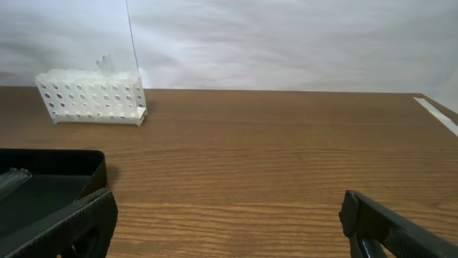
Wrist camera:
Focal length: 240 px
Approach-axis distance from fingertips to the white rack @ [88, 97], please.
342 mm
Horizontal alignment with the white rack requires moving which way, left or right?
Left
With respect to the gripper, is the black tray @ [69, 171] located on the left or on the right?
Left
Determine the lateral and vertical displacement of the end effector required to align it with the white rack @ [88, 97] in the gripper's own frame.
271 mm left and 79 mm down
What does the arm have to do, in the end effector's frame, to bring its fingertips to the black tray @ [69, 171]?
235 mm left, 139 mm down and 193 mm forward
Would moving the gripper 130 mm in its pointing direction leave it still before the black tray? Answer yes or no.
Yes
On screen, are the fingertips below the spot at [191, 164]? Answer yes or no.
Yes
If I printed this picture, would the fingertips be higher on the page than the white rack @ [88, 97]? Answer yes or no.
No
